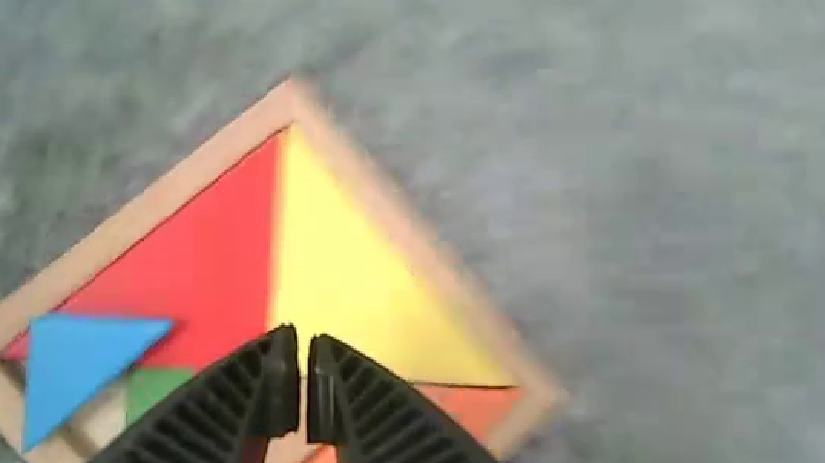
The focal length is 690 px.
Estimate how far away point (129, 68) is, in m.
0.200
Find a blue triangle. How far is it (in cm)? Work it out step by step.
Position in the image: (80, 351)
Edges: (39, 317), (100, 390)
Size in pixels = sqrt((100 - 39)^2 + (390 - 317)^2) = 95 px
Actual size ≈ 2.4 cm
Distance from the camera = focal length * actual size / size in pixels = 690 * 2.4 / 95 = 17.4 cm
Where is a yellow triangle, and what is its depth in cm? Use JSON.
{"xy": [345, 285], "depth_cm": 19.6}
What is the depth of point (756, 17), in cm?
23.2
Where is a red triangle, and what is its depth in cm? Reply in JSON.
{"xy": [198, 272], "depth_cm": 19.0}
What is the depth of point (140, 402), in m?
0.186
